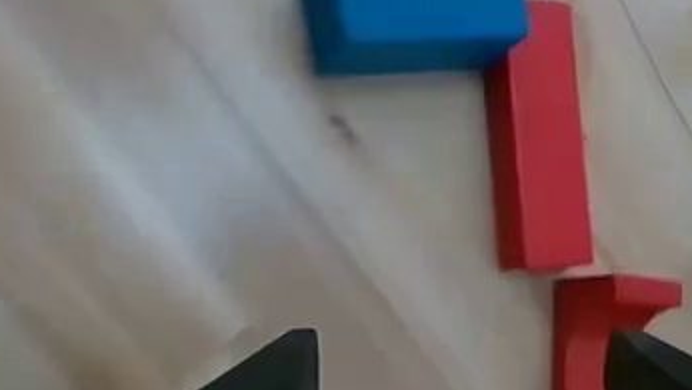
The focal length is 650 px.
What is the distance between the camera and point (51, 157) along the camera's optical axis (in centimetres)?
17.1

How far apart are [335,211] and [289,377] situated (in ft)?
0.369

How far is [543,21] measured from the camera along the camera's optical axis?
8.57 inches

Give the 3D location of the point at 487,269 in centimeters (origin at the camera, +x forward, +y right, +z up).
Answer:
(21.1, 4.7, -2.5)

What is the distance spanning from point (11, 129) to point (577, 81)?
6.73 inches

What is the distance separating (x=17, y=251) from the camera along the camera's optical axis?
0.164 meters

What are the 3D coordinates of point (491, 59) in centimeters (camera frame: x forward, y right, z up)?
(21.3, 4.8, 4.4)

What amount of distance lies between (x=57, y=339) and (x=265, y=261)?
0.056 metres

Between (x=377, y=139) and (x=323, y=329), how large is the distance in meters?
0.061

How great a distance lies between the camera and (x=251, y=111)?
192mm

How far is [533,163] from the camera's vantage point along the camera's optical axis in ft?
0.679

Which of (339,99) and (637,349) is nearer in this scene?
(637,349)

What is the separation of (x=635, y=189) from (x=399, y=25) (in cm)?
12.1

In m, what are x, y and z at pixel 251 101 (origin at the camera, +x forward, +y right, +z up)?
(0.192, -0.027, 0.027)

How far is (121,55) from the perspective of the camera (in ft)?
0.596

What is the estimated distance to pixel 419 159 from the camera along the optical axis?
8.23 inches

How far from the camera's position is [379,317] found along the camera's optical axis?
7.67 inches

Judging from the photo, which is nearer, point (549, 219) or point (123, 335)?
point (123, 335)

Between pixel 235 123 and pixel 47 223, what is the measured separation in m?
0.056

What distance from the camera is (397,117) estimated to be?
0.684ft

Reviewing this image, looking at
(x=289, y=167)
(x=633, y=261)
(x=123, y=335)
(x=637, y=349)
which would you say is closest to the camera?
(x=637, y=349)

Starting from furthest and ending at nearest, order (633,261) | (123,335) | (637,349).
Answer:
(633,261) → (123,335) → (637,349)

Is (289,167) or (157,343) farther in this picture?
(289,167)
